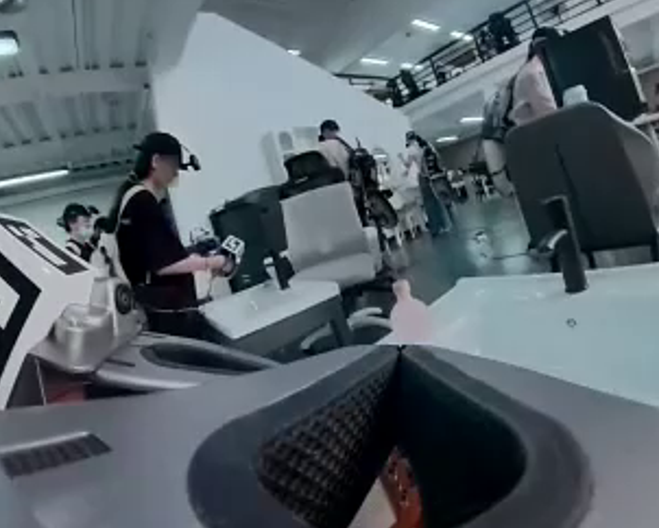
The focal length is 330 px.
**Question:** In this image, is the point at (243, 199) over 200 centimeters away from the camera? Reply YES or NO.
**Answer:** YES

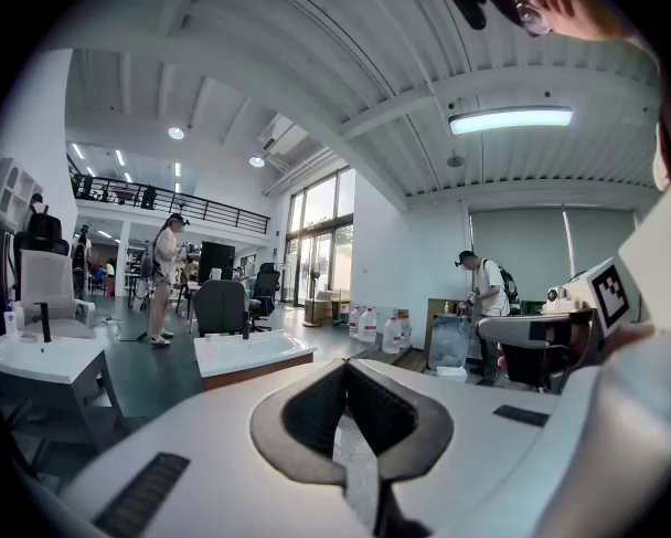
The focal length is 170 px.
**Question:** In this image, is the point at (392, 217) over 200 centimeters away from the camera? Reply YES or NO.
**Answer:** YES

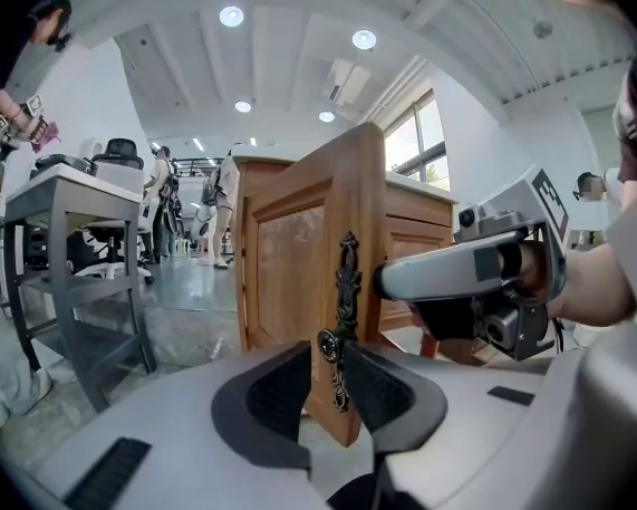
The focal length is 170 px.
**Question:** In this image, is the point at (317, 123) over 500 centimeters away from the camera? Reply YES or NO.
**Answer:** YES

